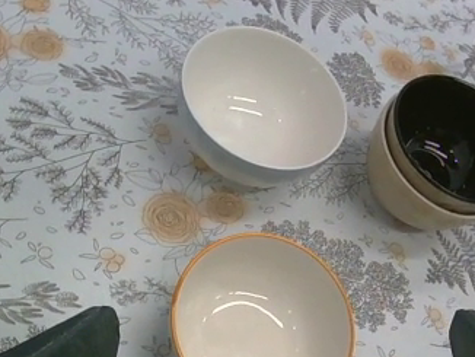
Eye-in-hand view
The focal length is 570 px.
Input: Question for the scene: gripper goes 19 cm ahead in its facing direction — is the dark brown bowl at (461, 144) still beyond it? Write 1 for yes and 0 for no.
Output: 1
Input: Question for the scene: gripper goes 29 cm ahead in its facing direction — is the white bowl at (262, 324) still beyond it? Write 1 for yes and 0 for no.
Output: 0
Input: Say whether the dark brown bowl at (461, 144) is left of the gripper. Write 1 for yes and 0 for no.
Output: 0
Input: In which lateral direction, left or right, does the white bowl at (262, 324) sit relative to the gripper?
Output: I'd say left.
